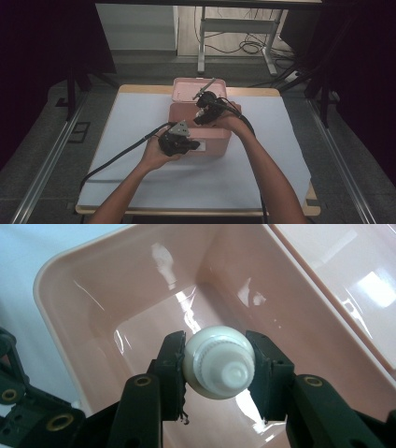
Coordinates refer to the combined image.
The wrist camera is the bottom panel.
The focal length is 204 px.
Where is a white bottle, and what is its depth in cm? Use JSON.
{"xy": [220, 362], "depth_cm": 7.5}
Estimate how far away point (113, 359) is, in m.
0.214
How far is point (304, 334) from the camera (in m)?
0.168
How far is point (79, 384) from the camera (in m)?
0.111
